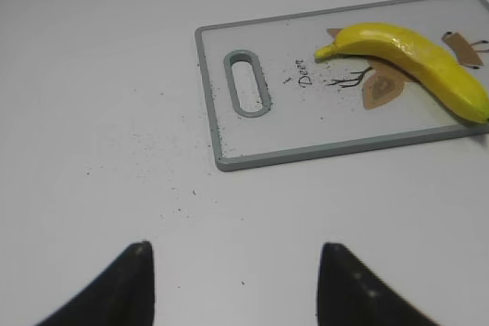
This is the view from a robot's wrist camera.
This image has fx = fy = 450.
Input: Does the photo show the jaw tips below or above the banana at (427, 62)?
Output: below
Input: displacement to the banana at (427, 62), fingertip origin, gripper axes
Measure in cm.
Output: right 19.3 centimeters, up 0.0 centimeters, forward 35.7 centimeters
